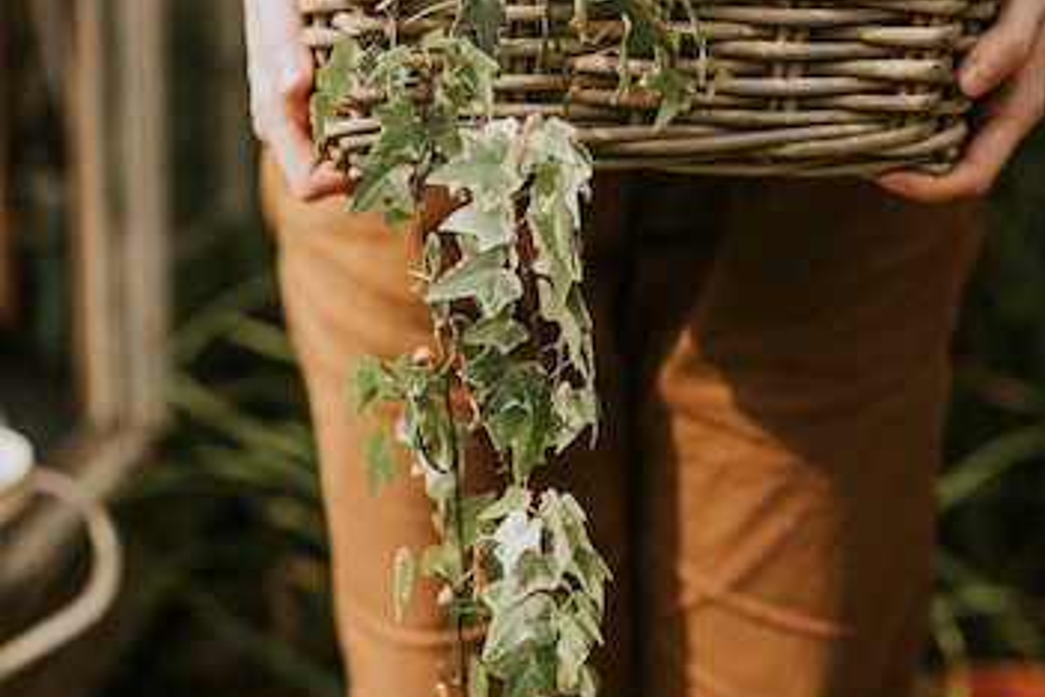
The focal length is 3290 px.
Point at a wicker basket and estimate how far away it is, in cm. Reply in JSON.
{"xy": [763, 31], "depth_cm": 171.7}
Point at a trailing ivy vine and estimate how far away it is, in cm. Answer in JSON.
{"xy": [492, 189], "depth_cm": 164.8}
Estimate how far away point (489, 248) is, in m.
1.655
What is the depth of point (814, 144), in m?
1.730
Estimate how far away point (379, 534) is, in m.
1.989
